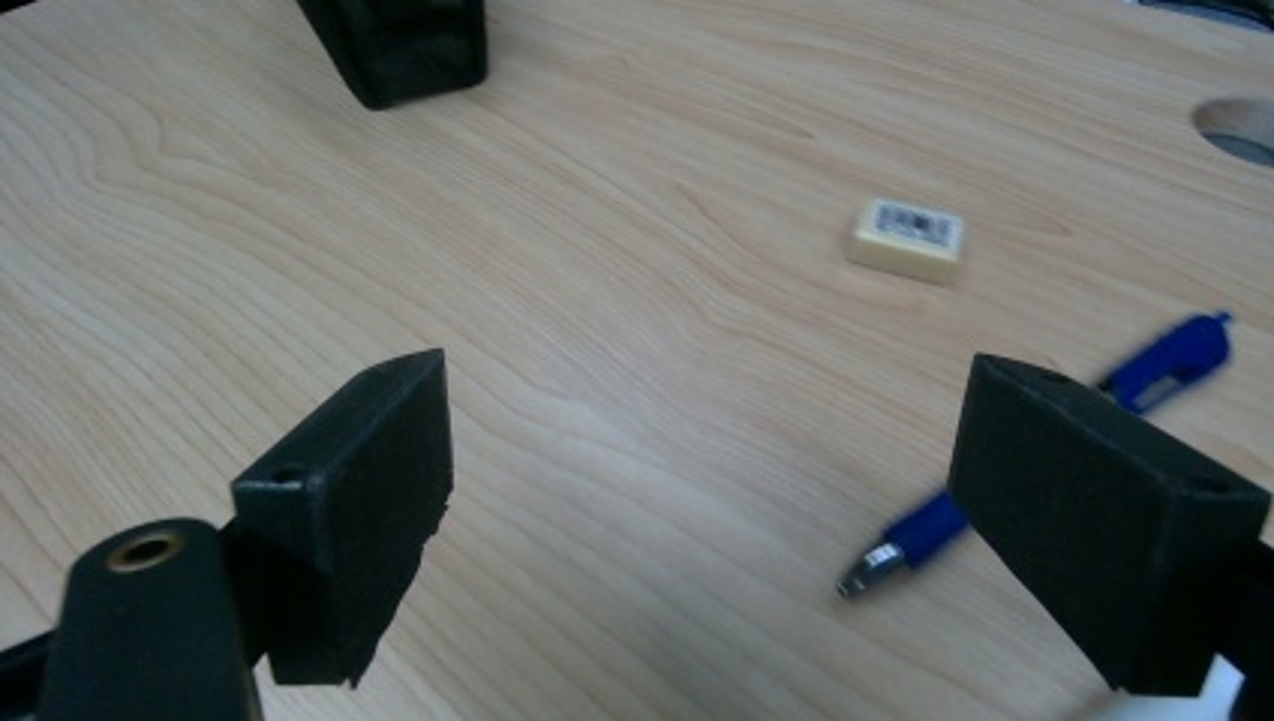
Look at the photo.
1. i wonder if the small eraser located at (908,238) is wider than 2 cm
Yes.
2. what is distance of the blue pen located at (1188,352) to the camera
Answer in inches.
7.0 in.
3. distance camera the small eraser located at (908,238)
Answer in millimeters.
206 mm.
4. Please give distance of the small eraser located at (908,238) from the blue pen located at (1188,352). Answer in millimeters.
80 mm.
